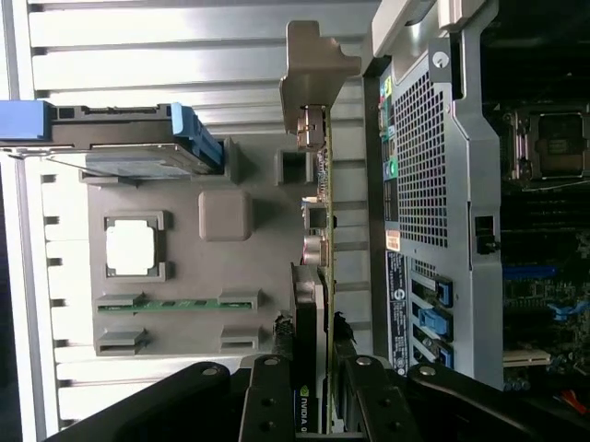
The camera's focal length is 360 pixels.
the depth at the spot at (286, 282)?
13.6 inches.

Point to an open computer case. If it isn't there, say not visible.
(434, 166)

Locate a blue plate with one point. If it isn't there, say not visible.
not visible

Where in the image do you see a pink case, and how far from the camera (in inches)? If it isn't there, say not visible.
not visible

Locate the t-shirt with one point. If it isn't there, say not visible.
not visible

distance camera the gpu located at (321, 248)
If it isn't there, say not visible.
6.1 inches.

